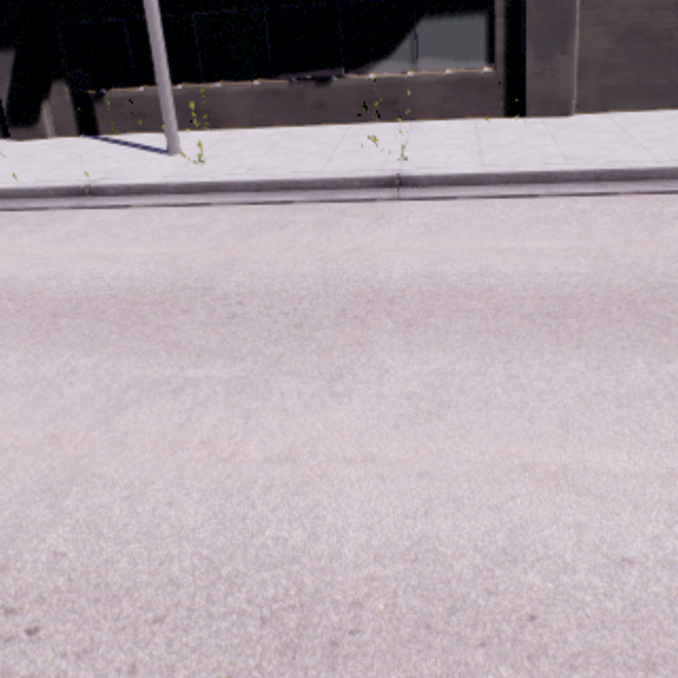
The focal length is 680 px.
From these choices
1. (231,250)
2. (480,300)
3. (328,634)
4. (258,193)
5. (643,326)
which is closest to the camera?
(328,634)

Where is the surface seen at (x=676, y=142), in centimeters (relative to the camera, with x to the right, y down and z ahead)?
(536, -316, 1025)

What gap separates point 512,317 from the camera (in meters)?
6.33

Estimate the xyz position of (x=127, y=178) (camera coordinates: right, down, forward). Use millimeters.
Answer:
(-3434, -2684, 10736)

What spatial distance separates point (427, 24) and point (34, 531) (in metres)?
11.3

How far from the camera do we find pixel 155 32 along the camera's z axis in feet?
36.0

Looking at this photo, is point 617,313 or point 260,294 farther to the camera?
point 260,294

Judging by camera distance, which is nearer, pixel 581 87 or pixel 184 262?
pixel 184 262

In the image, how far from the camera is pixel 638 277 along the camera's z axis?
684 centimetres

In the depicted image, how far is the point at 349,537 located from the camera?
4.22m

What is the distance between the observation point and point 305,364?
591 cm

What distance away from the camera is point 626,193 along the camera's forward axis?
903 cm

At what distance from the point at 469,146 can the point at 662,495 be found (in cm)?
790

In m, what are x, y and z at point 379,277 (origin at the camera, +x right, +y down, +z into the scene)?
(0.44, -0.73, 7.33)

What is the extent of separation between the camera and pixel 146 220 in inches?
381

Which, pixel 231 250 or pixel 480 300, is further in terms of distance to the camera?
pixel 231 250

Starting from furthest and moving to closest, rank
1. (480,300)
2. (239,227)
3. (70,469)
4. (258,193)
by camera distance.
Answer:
1. (258,193)
2. (239,227)
3. (480,300)
4. (70,469)

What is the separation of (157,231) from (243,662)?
671 centimetres

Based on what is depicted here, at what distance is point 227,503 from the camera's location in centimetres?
455

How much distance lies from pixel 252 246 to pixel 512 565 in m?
5.49

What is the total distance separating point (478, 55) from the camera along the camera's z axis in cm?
1242

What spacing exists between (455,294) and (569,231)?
87.1 inches

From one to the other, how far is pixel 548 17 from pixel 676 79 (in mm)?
2756
